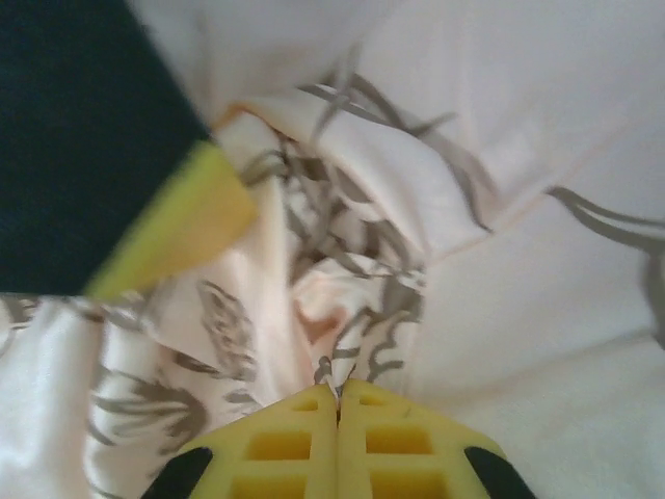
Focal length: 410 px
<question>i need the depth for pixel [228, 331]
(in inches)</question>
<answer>Roughly 4.1 inches from the viewpoint.</answer>
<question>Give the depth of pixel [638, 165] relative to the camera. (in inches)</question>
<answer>It's about 4.0 inches away.</answer>
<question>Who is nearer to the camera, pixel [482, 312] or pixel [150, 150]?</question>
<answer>Pixel [150, 150], I think.</answer>
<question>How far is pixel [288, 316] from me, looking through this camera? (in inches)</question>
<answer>3.8 inches.</answer>
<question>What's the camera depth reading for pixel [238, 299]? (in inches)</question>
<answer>Close to 4.0 inches.</answer>
